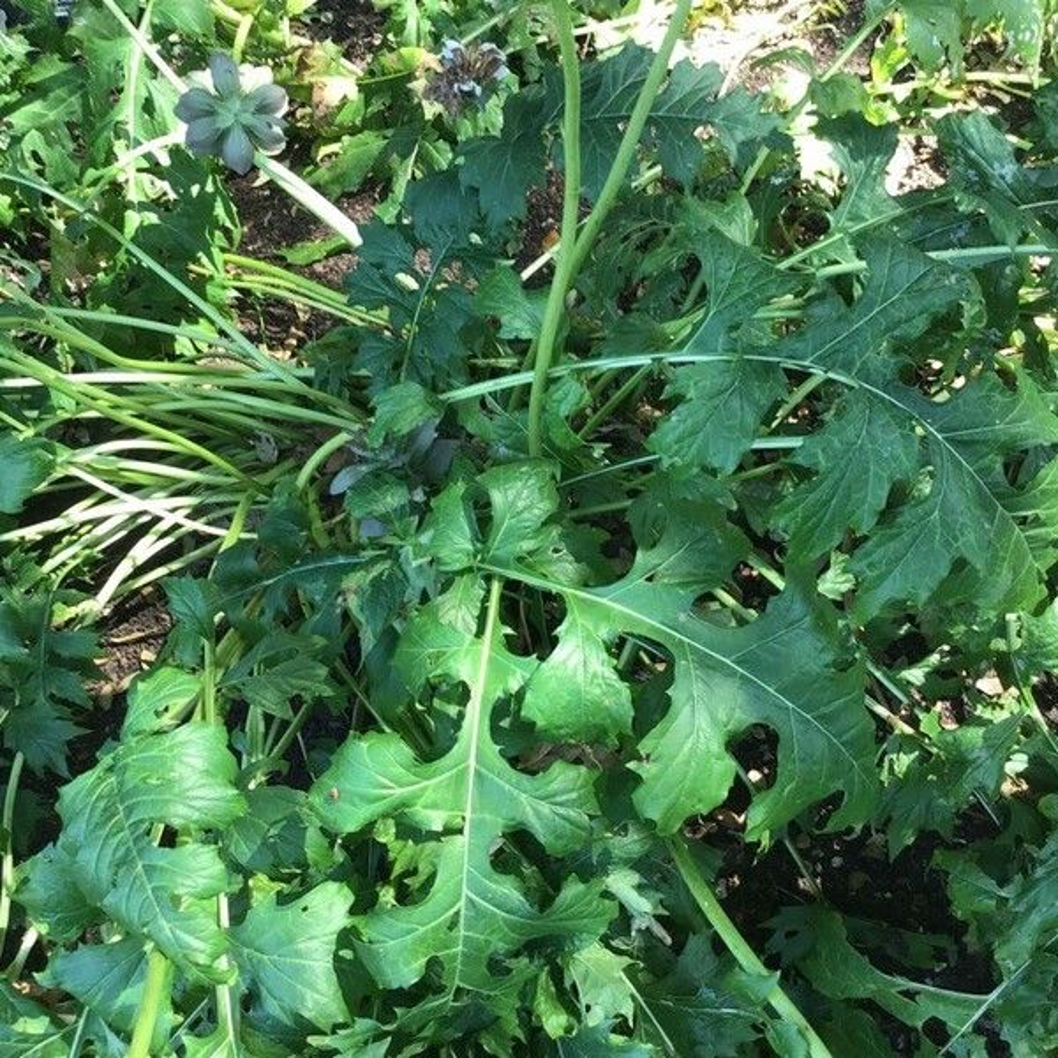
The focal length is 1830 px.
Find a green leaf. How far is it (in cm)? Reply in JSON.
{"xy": [466, 824], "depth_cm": 119.0}
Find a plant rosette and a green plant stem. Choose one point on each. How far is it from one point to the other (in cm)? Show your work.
Plant rosette: at (233, 113), depth ≈ 142.4 cm
Green plant stem: at (741, 946), depth ≈ 127.1 cm
Gap in the image plane ≈ 72.0 cm
Depth gap = 142.4 - 127.1 = 15.3 cm
Straight-line distance = √(gap in the image plane² + depth gap²) = √(72.0² + 15.3²) = 73.6 cm
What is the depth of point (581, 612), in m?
1.206
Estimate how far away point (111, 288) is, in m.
1.512
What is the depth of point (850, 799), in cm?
116.9
